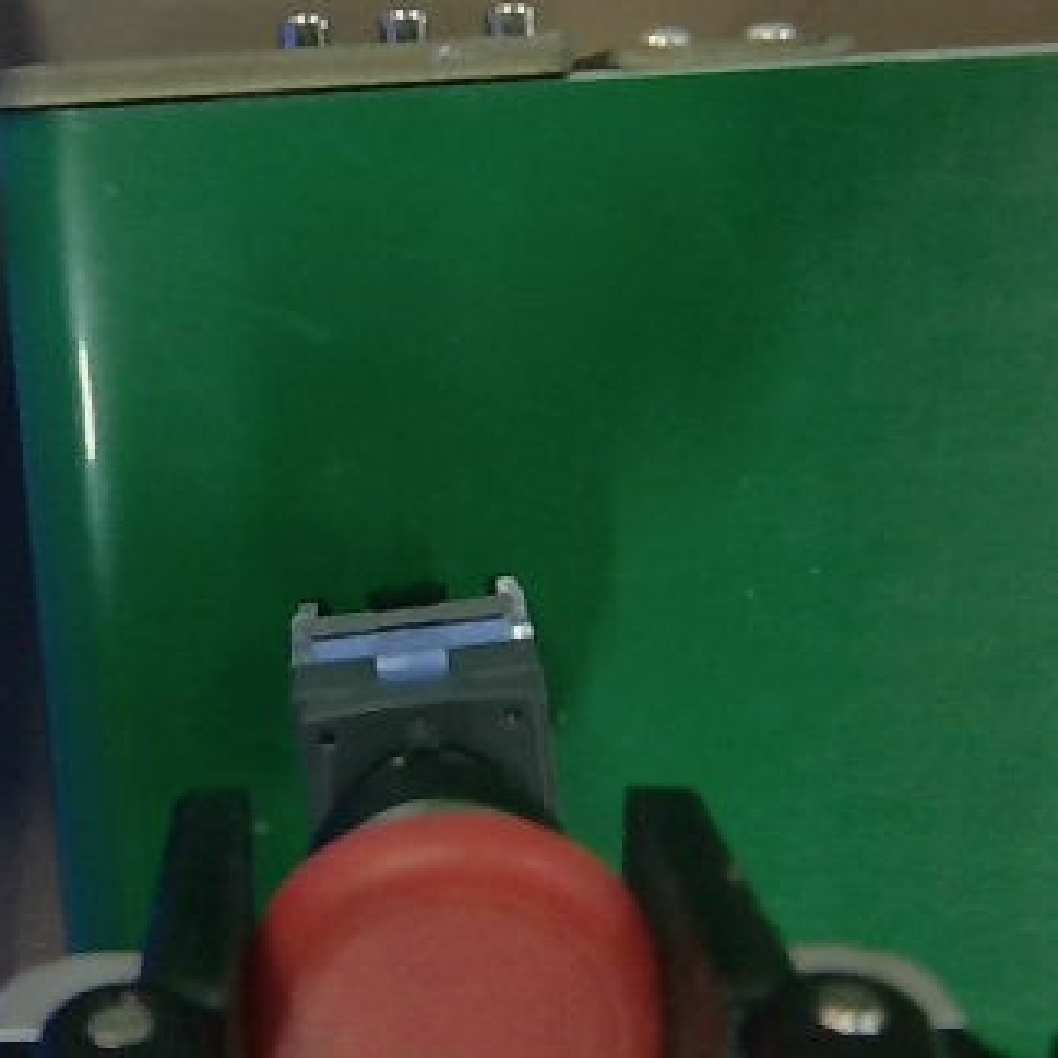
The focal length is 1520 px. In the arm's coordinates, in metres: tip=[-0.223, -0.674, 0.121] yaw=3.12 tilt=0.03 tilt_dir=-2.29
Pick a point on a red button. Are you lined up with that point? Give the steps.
Red button: at (456, 967)
Going straight down, the gripper lands at: (434, 887)
Offset right in the image ≈ 0.000 m
Offset up in the image ≈ 0.004 m
Image right, in the arm's axes = (cos(yaw), sin(yaw)) = (cos(3.12), sin(3.12)) = (-1.000, 0.022)
Image up, in the arm's axes = (-sin(yaw), cos(yaw)) = (-0.022, -1.000)
Move = offset right × image right + offset up × image up = 0.000 × (-1.000, 0.022) + 0.004 × (-0.022, -1.000) = (0.000, -0.004) m
New position = tip + move = (-0.223, -0.674) + (0.000, -0.004) = (-0.223, -0.678) m
Distance to move = √(0.000² + (-0.004)²) = 0.004 m
Lined up (within 0.02 m)? 0.004 < 0.02, so yes
